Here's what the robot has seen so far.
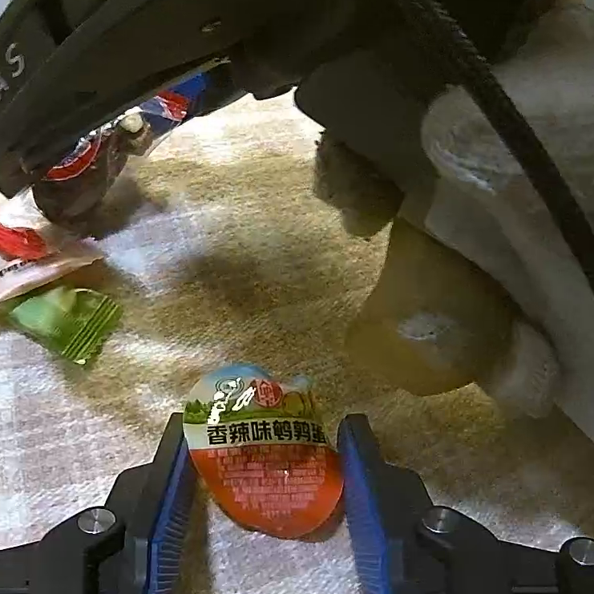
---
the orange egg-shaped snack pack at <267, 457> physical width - 3.1 cm
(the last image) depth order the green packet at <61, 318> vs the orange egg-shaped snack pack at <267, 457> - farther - the green packet
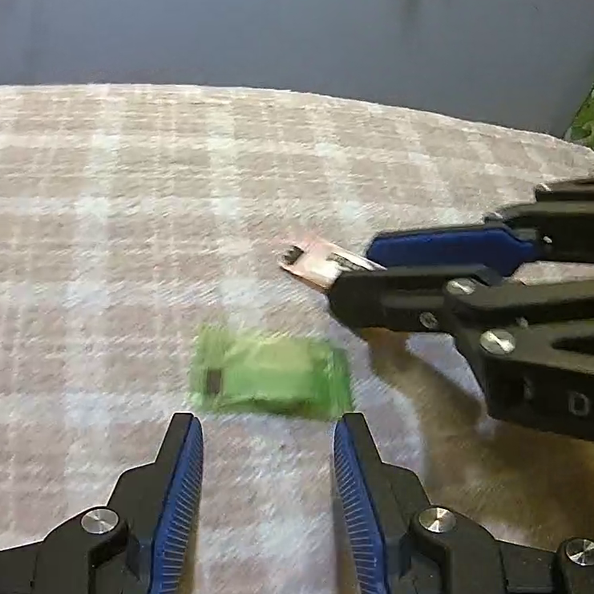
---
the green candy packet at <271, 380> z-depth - 14.4 cm
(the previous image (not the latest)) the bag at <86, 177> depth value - 16.0 cm
